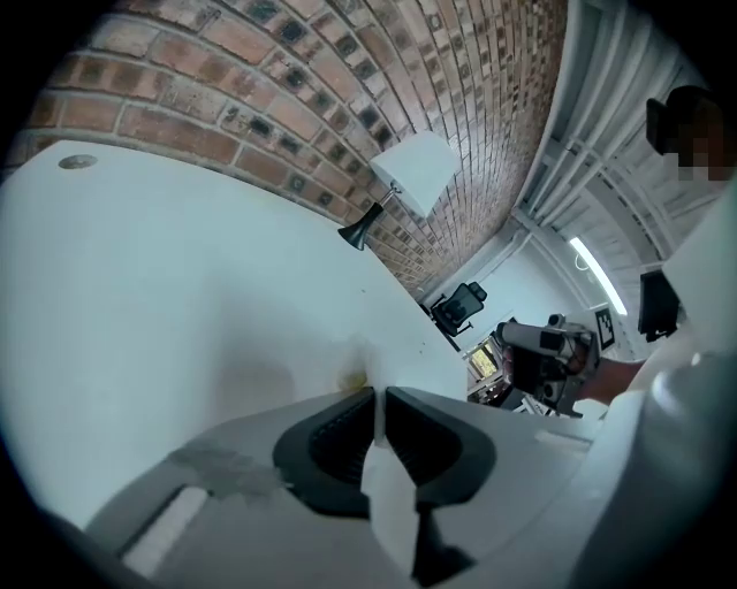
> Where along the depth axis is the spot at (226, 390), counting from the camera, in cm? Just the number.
8.0
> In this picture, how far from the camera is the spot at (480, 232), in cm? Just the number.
195.5
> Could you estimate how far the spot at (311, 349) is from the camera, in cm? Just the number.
15.1
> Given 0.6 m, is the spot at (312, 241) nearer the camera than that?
yes
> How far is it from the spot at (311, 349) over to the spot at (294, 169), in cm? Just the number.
41.4
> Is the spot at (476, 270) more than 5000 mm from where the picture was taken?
no
